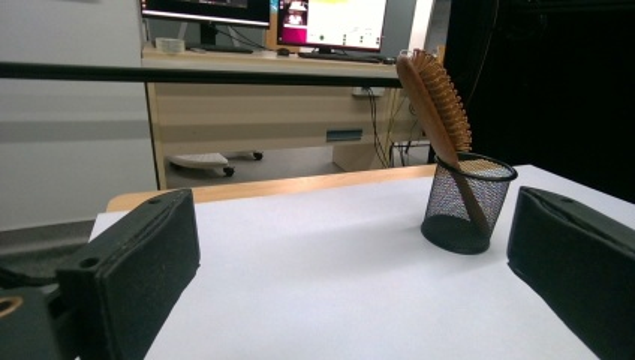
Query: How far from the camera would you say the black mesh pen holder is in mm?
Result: 355 mm
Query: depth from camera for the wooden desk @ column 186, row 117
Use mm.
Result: 1375 mm
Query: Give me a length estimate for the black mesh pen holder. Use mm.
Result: 125 mm
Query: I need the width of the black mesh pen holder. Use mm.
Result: 79 mm
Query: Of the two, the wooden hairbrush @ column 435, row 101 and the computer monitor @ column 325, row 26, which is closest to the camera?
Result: the wooden hairbrush
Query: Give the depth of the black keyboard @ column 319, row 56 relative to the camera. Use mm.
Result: 1709 mm
